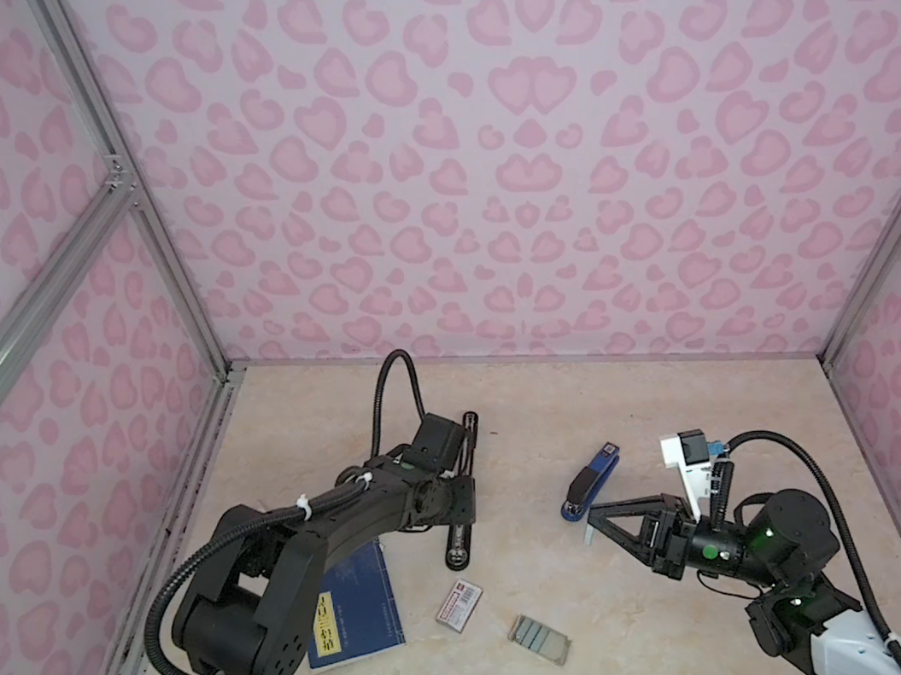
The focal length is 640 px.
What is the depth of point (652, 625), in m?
0.907
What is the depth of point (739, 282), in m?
1.149
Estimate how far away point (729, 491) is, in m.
0.634
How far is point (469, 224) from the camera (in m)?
1.042
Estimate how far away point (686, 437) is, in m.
0.658
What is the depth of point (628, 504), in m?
0.676
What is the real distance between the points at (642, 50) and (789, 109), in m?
0.236
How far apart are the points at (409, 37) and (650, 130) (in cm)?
36.3
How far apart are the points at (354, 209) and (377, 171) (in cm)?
7.6
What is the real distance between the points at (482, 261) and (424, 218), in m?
0.128
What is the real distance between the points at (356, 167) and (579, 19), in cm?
37.4
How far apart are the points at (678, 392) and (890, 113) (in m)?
0.528
